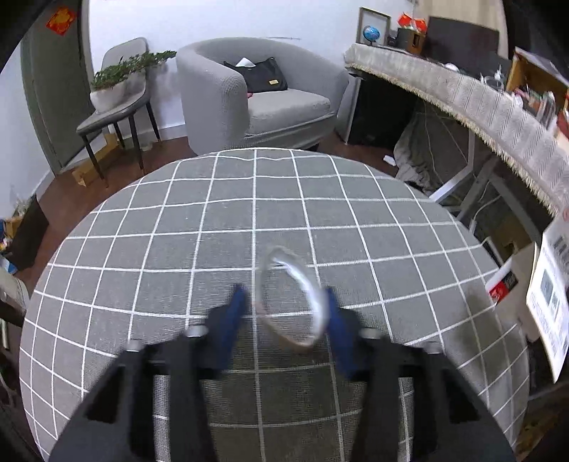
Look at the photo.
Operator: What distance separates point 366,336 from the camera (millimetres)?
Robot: about 75 mm
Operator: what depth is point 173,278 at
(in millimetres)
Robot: about 129 mm
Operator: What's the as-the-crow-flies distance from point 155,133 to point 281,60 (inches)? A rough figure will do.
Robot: about 36 in
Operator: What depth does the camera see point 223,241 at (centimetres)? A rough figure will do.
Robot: about 15 cm
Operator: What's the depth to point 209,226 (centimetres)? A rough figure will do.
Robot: about 16 cm
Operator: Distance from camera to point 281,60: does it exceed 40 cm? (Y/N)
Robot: Y
